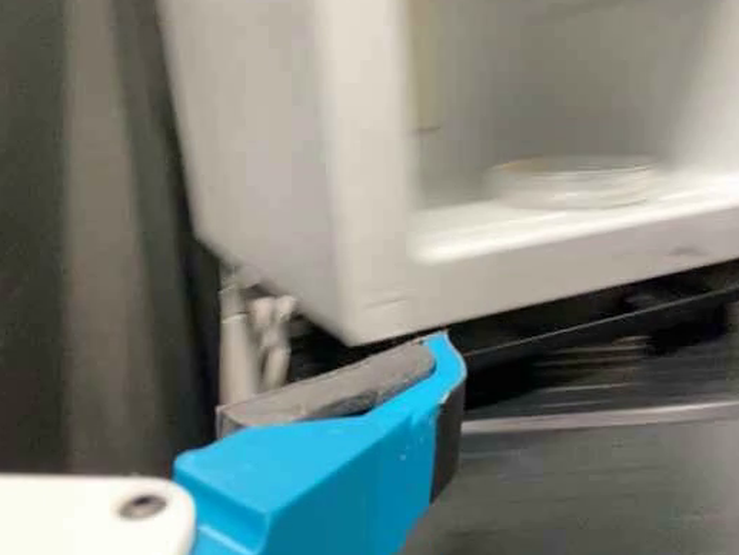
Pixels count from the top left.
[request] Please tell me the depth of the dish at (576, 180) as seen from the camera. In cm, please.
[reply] Estimated at 34.7 centimetres.
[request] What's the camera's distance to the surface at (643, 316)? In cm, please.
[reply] The surface at (643, 316) sits about 31.2 centimetres away.
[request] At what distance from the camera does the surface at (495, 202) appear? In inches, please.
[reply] Somewhere near 14.8 inches.
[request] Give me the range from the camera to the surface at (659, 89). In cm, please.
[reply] Roughly 45.2 centimetres from the viewpoint.
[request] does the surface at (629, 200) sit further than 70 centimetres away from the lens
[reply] no
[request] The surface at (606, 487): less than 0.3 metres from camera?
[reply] yes
